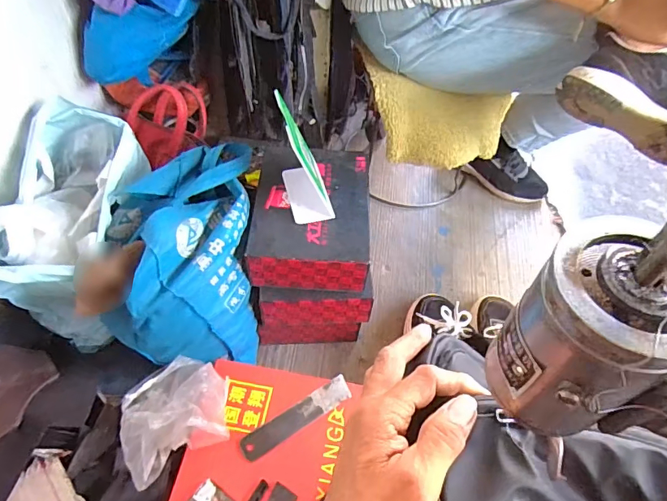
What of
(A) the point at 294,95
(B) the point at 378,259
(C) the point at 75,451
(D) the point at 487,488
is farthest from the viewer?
(B) the point at 378,259

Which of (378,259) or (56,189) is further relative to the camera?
(378,259)

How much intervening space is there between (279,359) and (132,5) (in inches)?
22.52

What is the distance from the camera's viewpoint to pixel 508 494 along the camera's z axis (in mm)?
269

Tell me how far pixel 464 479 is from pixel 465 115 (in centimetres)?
61.8

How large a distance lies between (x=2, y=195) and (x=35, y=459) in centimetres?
34.8

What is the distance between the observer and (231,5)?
607 mm

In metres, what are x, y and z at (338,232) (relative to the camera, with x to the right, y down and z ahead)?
(0.006, -0.025, 0.623)

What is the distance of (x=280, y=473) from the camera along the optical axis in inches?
21.51

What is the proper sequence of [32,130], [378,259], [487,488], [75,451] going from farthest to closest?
[378,259], [32,130], [75,451], [487,488]

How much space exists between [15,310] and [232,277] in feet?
1.038

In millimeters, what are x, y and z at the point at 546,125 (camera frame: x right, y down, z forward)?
(372, -218, 804)

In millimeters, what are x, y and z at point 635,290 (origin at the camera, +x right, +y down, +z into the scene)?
(104, 14, 159)

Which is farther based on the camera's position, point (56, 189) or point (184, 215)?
point (56, 189)

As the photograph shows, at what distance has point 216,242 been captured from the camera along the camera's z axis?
0.573 meters

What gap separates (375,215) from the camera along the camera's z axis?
904 millimetres

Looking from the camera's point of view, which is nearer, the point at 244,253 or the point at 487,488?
the point at 487,488

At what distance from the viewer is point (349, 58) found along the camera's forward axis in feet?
2.714

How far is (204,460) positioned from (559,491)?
413 millimetres

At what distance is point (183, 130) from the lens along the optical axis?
2.429ft

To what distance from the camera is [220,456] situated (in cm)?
55.2

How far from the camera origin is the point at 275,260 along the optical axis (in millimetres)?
603

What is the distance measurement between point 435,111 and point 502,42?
5.66 inches
